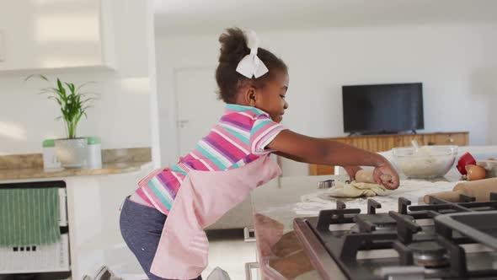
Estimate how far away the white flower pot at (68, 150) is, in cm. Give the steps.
Edge pixels: (55, 150), (87, 150)
Real size: about 18.5 cm
Size in the image = 87 - 55 = 32 px
Focal length: about 470 px
Distance = focal length * real size / size in the image = 470 * 18.5 / 32 = 271.7 cm
